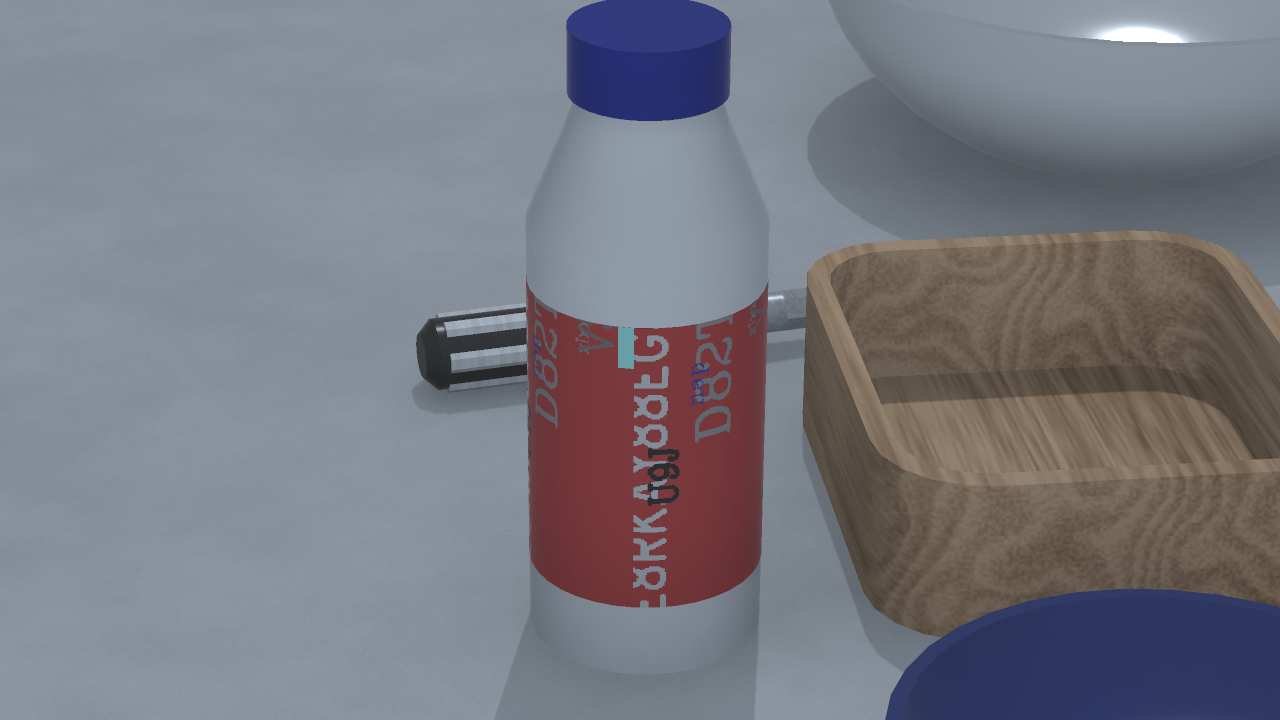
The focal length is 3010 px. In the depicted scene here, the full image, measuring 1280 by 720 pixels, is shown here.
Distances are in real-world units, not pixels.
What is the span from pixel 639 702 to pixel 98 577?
11.9cm

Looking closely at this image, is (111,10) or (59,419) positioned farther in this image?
(111,10)

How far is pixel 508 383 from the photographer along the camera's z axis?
0.688 m

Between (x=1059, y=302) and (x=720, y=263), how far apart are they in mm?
162

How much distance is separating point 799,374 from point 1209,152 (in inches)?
5.47

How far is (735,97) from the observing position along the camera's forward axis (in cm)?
85.6

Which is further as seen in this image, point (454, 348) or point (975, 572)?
point (454, 348)

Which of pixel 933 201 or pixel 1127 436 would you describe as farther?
pixel 933 201

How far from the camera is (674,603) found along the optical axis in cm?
57.4

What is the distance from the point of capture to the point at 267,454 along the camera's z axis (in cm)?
66.1

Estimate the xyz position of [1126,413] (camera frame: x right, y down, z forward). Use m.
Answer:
(0.109, 0.012, 0.674)

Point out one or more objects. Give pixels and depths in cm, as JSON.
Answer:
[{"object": "tray", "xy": [1045, 399], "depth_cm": 68.0}]

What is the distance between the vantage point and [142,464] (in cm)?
65.7

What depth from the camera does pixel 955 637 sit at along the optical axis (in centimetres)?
55.3

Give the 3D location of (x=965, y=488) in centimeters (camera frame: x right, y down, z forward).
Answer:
(6.2, 2.5, 57.8)

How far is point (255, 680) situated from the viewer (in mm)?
578

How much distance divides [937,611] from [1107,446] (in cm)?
8.7

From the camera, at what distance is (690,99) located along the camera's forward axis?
0.539 metres
